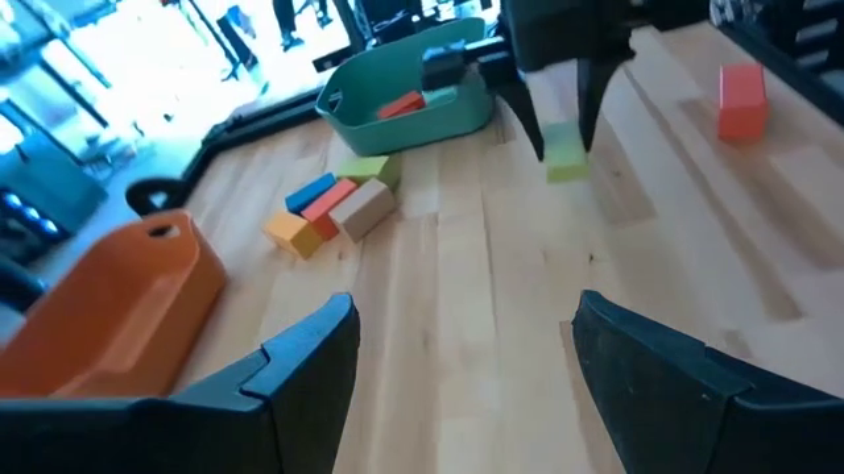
Operator: Suppose a robot labels objects in order along a horizontal pass, and the red block at 743,116 gets a later label than the green block at 567,165. Did it start at the left or right?
Robot: Left.
Operator: If the camera image is displayed rotated a half-turn, which side, right or left, would the green block at 567,165 be on relative to the red block at 743,116?
Robot: Right.
